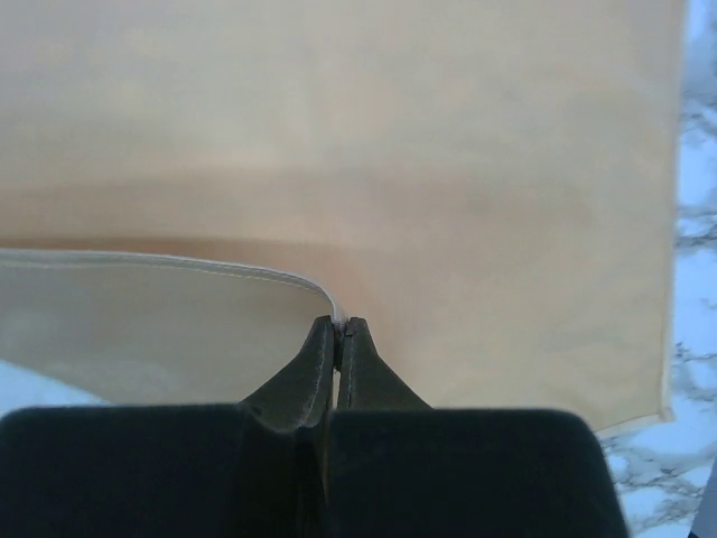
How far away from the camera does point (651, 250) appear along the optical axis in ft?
1.03

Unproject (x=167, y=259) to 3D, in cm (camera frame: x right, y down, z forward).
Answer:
(-9.2, -0.6, 20.8)

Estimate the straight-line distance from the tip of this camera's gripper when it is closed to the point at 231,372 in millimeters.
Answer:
103

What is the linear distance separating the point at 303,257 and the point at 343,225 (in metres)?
0.03

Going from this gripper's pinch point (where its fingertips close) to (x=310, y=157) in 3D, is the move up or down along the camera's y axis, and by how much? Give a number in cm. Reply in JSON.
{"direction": "up", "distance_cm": 8.0}

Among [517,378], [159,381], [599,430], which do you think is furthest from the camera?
[599,430]

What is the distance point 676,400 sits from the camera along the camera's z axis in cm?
36.1

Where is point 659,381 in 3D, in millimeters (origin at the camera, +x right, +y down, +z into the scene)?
(240, 89, 350)

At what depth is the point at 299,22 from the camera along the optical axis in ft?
0.71

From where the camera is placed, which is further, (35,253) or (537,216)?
(537,216)

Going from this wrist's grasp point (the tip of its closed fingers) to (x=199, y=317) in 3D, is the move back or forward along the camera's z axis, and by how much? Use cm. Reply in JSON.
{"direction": "forward", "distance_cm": 6.7}

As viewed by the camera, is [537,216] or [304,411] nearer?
[304,411]

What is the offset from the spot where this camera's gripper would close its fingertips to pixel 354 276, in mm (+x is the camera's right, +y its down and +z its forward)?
(2, -17, 108)

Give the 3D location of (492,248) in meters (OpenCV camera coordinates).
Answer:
(0.082, -0.015, 0.277)

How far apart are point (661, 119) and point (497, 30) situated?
5.31 inches

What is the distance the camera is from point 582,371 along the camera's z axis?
0.32 m

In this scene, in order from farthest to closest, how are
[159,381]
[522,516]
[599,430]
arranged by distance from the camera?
[599,430], [159,381], [522,516]

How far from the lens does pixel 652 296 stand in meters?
0.33

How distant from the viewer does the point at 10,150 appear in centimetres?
19.7

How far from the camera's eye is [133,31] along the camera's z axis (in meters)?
0.20

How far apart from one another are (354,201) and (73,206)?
0.14m

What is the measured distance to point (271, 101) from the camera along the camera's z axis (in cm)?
22.1

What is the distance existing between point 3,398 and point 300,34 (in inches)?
8.79

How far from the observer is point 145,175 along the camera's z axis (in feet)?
0.70

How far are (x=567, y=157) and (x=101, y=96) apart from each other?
0.26 metres

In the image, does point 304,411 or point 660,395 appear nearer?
point 304,411

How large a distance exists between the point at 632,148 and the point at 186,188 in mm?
278
